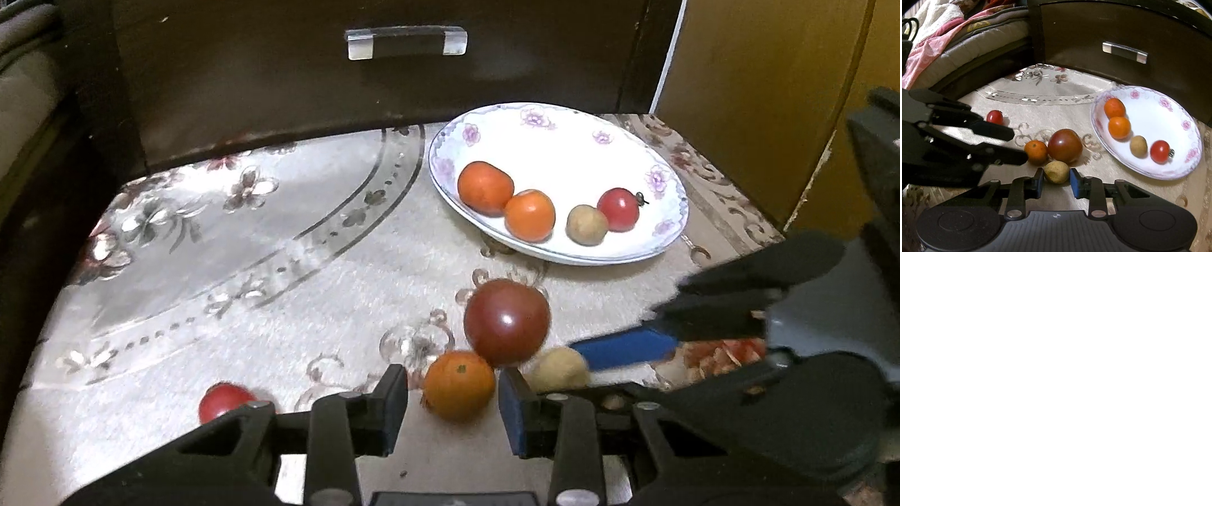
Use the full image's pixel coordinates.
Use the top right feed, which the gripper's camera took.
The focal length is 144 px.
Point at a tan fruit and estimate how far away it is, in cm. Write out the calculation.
Position in the image: (1056, 172)
Edge pixels: (1055, 183), (1056, 160)
Span in the image = sqrt((1056 - 1055)**2 + (183 - 160)**2) = 23 px
Real span ~ 2.3 cm
Distance from the camera = focal length * real span / span in the image = 144 * 2.3 / 23 = 14.4 cm
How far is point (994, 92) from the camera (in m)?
0.30
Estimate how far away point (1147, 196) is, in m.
0.06
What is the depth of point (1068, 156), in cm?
16.0
